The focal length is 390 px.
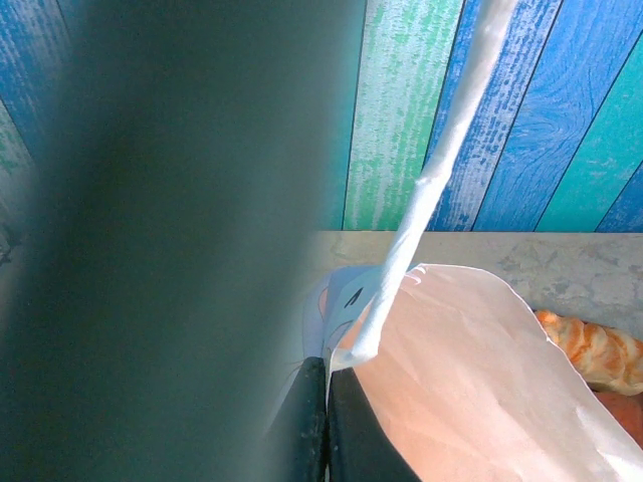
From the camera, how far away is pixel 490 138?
472mm

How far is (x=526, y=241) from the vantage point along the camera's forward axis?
54.0cm

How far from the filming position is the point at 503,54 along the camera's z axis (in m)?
0.41

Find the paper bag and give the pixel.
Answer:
(472, 371)

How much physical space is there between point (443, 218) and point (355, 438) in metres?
0.53

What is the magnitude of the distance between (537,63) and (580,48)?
0.04 metres

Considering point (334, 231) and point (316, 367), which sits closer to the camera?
point (316, 367)

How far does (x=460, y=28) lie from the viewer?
15.26 inches

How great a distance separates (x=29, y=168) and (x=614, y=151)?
72.5cm

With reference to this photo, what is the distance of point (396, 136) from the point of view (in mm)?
466

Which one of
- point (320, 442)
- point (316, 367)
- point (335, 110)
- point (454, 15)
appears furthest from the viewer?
point (335, 110)

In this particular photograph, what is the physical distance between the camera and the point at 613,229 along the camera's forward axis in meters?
0.58

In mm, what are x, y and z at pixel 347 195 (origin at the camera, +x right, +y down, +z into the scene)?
(32, -61, 523)

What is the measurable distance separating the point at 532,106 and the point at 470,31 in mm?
122

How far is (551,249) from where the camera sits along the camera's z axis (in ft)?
1.75

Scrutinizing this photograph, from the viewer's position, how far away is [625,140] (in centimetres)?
48.0

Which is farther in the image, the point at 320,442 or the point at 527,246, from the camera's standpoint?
the point at 527,246

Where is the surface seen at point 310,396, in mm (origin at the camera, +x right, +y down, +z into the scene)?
(-2, 29, 72)
